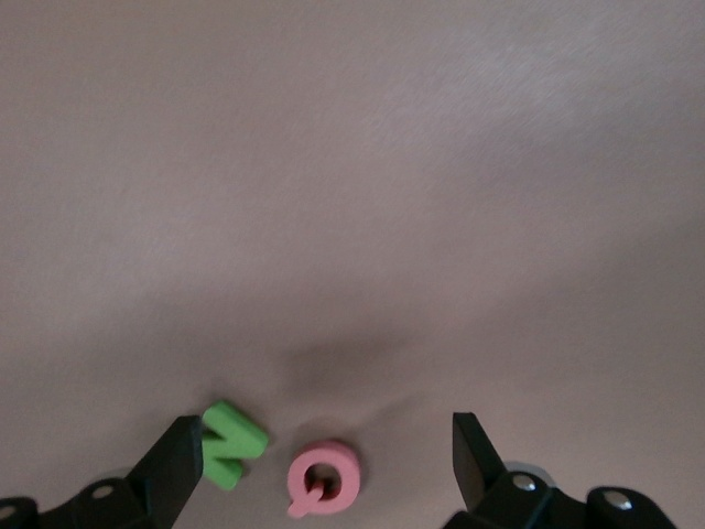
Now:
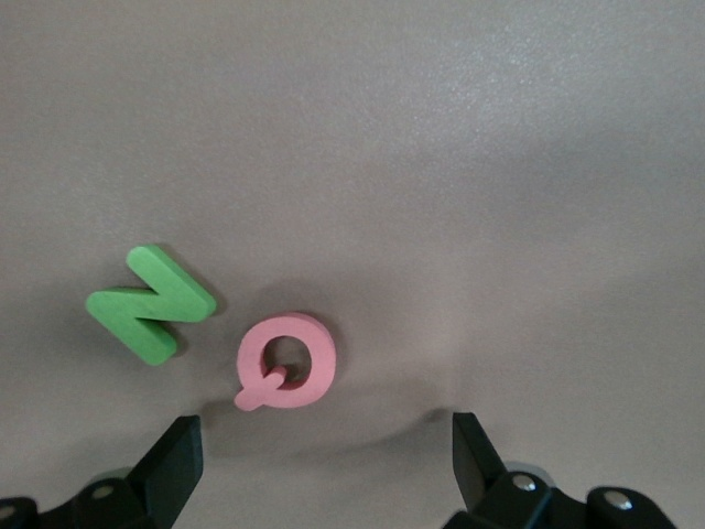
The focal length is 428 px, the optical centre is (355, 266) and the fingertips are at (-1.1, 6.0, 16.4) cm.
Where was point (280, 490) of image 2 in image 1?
out of view
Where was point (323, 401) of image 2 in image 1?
[353, 504]
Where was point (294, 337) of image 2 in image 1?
[327, 463]
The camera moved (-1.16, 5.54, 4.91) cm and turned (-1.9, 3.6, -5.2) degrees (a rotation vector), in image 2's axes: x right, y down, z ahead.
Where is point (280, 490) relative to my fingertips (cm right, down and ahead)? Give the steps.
Same point in image 1: out of view, so can't triangulate
Depth by eye ≈ 15.7 cm
Right of the camera = (x - centre x) × depth / focal length = (280 - 355) × 15.7 / 428 = -2.8 cm
Down from the camera = (y - centre y) × depth / focal length = (490 - 266) × 15.7 / 428 = 8.2 cm
From the fingertips = (right, down, depth) - fingertips = (-2.8, 8.2, 15.7) - (-1.1, 6.0, 16.4) = (-1.7, 2.2, -0.7) cm
Would closing now pinch that exact spot? no
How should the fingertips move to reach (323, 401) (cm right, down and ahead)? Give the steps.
Same point in image 1: (353, 504)
Lens distortion: small
Corrected for the turn = (353, 504) rotated by (1.9, -3.6, 5.2) degrees = (306, 484)
Disparity in y = 484 - 401 = 83 px
Pixels from centre = 484 - 266 = 218 px
Depth = (focal length × move down - pixels from centre × move ahead) / disparity = (428 × 5.54 - 218 × 4.91) / 83 = (2371.12 - 1070.38) / 83 = 1300.74 / 83 = 15.7 cm
Right of the camera = (x - centre x) × depth / focal length = (323 - 355) × 15.7 / 428 = -1.2 cm
Down from the camera = (y - centre y) × depth / focal length = (401 - 266) × 15.7 / 428 = 5.0 cm
From the fingertips = (right, down, depth) - fingertips = (-1.2, 5.0, 15.7) - (-1.1, 6.0, 16.4) = (-0.1, -1.0, -0.7) cm
Would closing now pinch that exact spot? maybe
